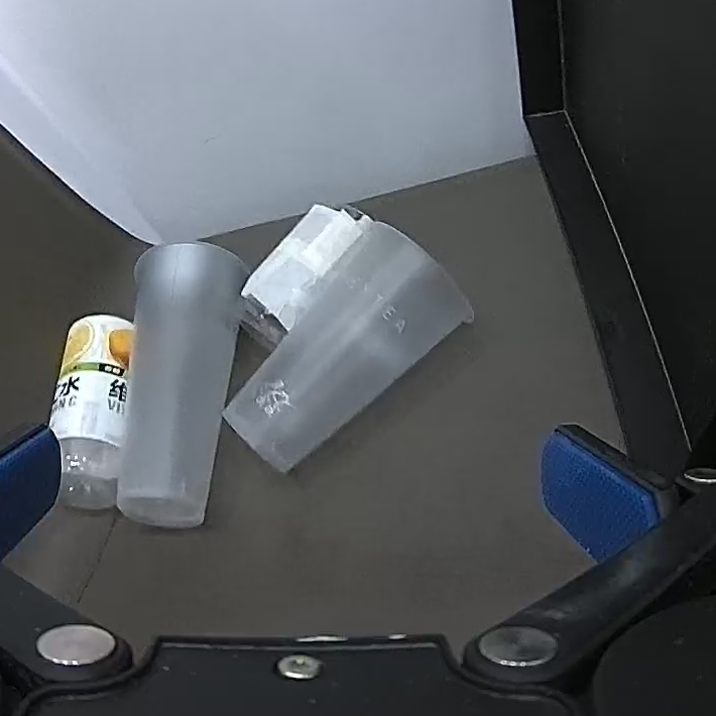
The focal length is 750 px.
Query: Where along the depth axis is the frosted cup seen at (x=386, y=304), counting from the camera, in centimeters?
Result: about 40.0 cm
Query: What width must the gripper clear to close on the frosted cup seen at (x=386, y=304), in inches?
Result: about 2.5 in
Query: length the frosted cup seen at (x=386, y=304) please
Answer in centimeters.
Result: about 14.1 cm
